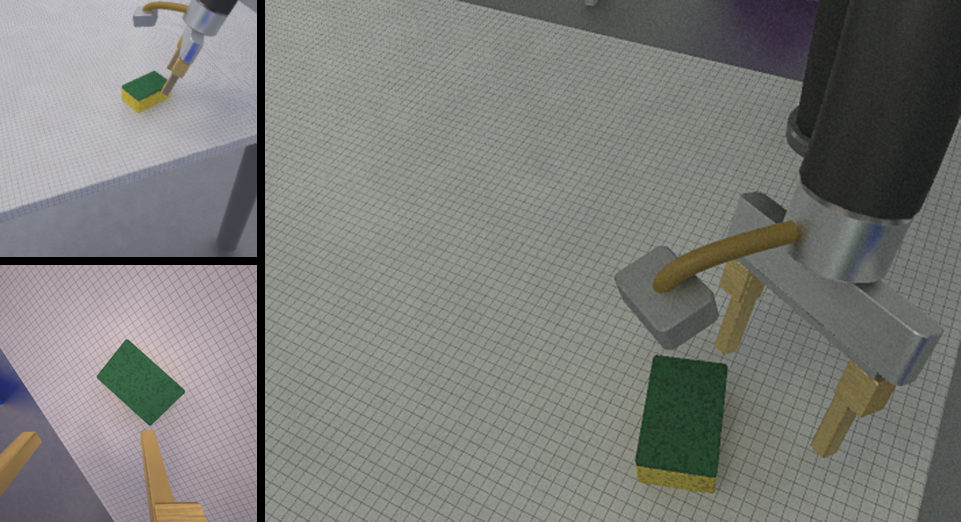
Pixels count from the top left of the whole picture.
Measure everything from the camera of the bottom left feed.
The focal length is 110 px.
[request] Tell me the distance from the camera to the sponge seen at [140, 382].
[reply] 13.9 cm
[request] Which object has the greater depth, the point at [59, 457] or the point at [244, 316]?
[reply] the point at [59, 457]
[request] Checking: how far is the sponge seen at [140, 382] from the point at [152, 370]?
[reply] 2.1 cm
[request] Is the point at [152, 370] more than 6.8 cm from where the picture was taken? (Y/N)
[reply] Y
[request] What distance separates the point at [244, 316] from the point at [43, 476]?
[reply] 208.4 cm
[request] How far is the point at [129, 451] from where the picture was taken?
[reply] 19.7 cm
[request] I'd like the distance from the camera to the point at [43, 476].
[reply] 139.3 cm
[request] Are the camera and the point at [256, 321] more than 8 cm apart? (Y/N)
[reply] Y
